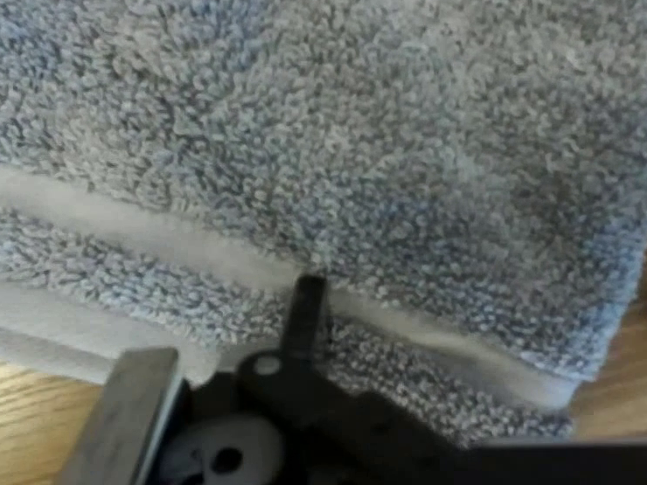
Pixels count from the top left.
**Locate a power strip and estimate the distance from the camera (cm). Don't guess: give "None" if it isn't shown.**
None

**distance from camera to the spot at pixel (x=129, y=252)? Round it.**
It's about 17 cm away.

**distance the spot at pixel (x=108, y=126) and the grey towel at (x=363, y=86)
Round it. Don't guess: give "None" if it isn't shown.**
approx 6 cm

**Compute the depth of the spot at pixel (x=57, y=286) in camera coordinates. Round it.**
Roughly 17 cm from the viewpoint.

